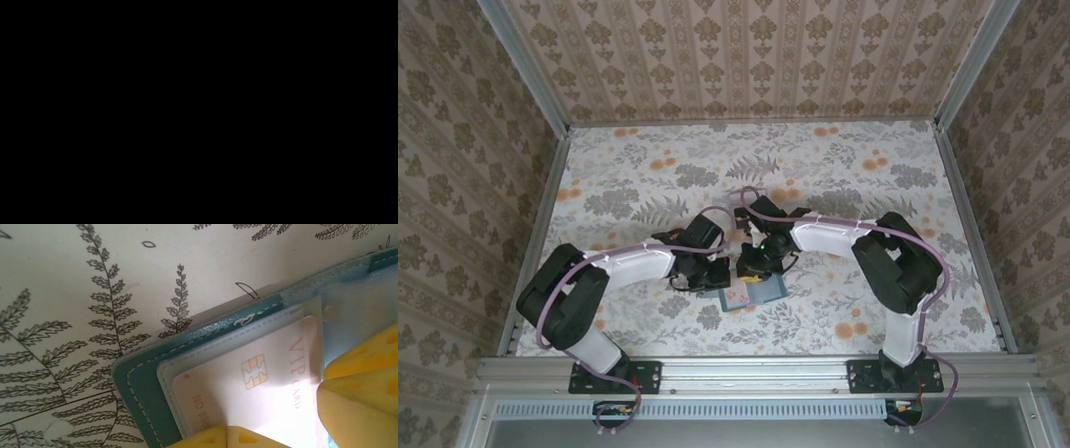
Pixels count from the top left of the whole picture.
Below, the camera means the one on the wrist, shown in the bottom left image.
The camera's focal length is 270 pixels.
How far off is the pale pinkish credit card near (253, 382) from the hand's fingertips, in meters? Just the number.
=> 0.022
